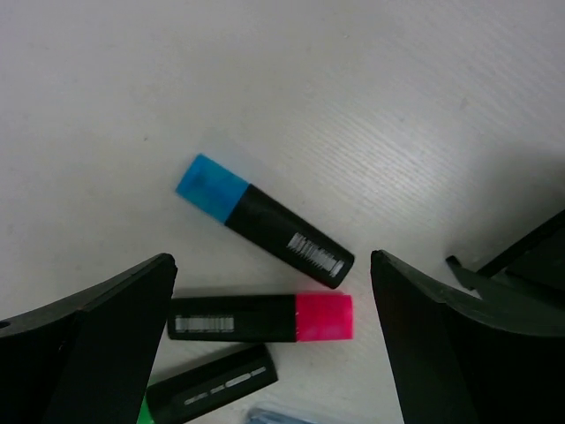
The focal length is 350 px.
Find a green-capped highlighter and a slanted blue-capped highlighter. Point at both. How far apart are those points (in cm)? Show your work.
Green-capped highlighter: at (207, 384), depth ~ 19.8 cm
Slanted blue-capped highlighter: at (265, 223), depth ~ 19.3 cm
Difference across the image ~ 9.8 cm
Depth difference = 19.8 - 19.3 = 0.5 cm
Total distance = sqrt(difference across the image**2 + depth difference**2) = sqrt(9.8**2 + 0.5**2) = 9.8 cm
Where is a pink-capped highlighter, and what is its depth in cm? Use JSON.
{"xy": [265, 318], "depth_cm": 19.4}
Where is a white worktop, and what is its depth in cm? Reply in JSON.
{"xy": [397, 106], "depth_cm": 20.2}
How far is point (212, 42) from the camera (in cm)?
19.5
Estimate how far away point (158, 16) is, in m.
0.192
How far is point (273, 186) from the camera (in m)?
0.202
